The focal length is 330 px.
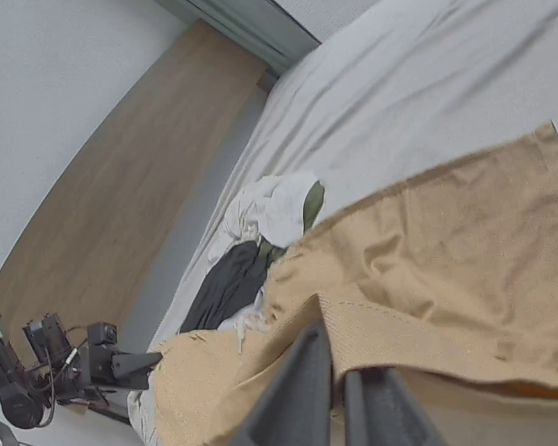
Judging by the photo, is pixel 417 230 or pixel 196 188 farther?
pixel 196 188

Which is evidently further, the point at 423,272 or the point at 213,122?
the point at 213,122

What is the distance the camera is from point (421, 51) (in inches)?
21.22

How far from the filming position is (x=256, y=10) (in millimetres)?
1178

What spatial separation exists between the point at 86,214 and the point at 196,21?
0.934 m

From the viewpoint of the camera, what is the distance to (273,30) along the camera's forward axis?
4.067ft

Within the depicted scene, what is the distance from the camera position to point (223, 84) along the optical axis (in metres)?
1.301

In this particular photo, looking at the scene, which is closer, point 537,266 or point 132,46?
point 537,266

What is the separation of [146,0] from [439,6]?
129.1 cm

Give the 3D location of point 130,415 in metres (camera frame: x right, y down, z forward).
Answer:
(-0.421, 0.544, 0.860)

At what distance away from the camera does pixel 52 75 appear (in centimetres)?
100.8

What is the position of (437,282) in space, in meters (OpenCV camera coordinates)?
(0.150, 0.063, 0.298)

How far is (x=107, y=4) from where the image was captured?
1.143 meters

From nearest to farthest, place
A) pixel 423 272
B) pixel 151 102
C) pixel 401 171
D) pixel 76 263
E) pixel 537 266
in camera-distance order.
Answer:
1. pixel 537 266
2. pixel 423 272
3. pixel 401 171
4. pixel 76 263
5. pixel 151 102

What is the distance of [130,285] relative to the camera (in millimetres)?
1014

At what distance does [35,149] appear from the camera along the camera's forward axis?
0.959 meters

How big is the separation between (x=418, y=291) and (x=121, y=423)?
3.407 feet

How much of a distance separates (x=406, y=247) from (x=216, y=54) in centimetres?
127.7

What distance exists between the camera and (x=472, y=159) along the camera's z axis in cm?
33.3

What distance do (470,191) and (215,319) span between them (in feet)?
1.651

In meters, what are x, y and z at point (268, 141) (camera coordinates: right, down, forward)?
(-0.038, -0.257, 1.035)

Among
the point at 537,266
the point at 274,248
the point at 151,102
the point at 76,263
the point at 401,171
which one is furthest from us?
the point at 151,102

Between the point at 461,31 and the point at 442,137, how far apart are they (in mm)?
249
